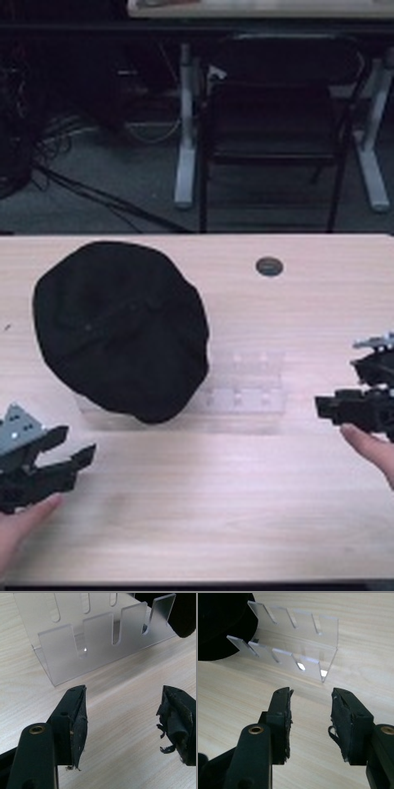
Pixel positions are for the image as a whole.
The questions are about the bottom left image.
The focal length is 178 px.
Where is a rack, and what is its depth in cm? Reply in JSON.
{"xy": [99, 642], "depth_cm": 16.8}
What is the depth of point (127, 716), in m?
0.173
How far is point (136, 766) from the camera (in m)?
0.147
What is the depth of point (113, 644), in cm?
18.4
